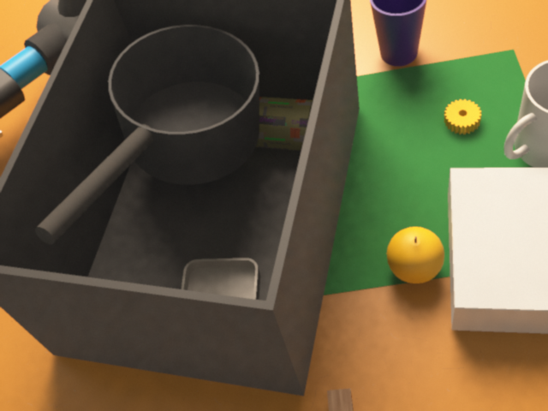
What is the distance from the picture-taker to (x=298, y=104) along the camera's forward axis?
909mm

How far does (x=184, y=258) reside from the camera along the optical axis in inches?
34.98

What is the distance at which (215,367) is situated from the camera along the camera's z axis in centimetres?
75.7

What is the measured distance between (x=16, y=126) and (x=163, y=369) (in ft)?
1.534

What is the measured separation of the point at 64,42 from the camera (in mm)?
1015

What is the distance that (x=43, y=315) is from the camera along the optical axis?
0.730m

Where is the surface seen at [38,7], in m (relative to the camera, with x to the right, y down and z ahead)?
(-0.390, -0.328, 1.198)

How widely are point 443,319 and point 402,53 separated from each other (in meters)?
0.380

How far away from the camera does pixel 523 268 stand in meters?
0.755

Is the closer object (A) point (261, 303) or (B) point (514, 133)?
(A) point (261, 303)

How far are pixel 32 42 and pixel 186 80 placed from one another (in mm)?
238

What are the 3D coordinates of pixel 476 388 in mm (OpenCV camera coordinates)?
(211, 190, 754)

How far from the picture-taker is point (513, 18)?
3.365ft

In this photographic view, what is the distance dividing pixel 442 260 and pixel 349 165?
0.194 metres

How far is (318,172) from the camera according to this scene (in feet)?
2.392

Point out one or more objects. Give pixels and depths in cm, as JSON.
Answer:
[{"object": "mug", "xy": [532, 122], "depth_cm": 82.0}, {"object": "cup", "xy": [398, 29], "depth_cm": 94.1}]

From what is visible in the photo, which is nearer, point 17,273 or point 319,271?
point 17,273

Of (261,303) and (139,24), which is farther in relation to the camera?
(139,24)
